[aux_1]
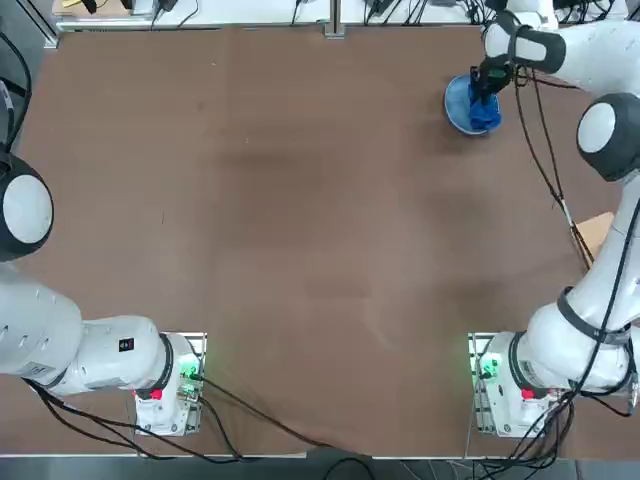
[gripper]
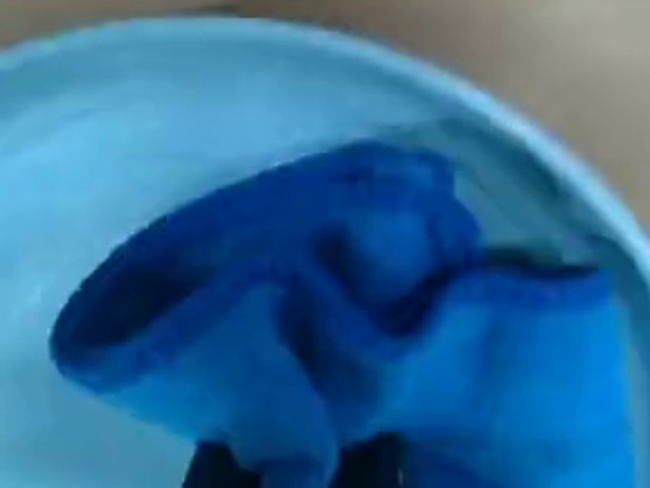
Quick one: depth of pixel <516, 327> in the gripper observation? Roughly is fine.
0.14 m.
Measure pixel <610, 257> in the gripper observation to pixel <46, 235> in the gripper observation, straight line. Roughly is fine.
0.11 m.
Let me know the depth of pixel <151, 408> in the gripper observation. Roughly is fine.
0.13 m.
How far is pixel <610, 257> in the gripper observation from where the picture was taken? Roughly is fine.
0.16 m.
